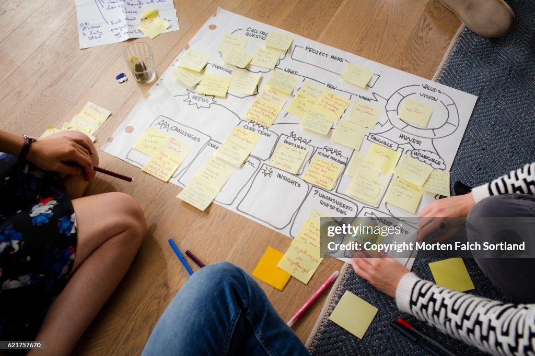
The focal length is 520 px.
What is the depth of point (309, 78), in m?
1.267
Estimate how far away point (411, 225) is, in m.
1.077
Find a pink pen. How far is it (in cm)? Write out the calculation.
Pixel: (313, 298)
Edge pixels: (288, 325), (338, 271)
Size in pixels = sqrt((338 - 288)^2 + (325 - 271)^2) = 74 px
True size ≈ 14.4 cm
Depth = focal length * true size / size in pixels = 520 * 14.4 / 74 = 101.2 cm
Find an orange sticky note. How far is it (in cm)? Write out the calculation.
Pixel: (271, 269)
Edge pixels: (264, 252), (280, 290)
Size in pixels = sqrt((280 - 264)^2 + (290 - 252)^2) = 41 px
True size ≈ 8.3 cm
Depth = focal length * true size / size in pixels = 520 * 8.3 / 41 = 105.3 cm
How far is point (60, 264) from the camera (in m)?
0.930
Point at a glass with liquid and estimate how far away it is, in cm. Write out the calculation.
Pixel: (140, 62)
Edge pixels: (134, 43), (148, 82)
Size in pixels = sqrt((148 - 134)^2 + (82 - 43)^2) = 41 px
True size ≈ 10.1 cm
Depth = focal length * true size / size in pixels = 520 * 10.1 / 41 = 128.1 cm
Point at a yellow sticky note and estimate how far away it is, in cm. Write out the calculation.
Pixel: (353, 314)
Edge pixels: (338, 302), (369, 326)
Size in pixels = sqrt((369 - 338)^2 + (326 - 302)^2) = 39 px
True size ≈ 7.6 cm
Depth = focal length * true size / size in pixels = 520 * 7.6 / 39 = 101.3 cm
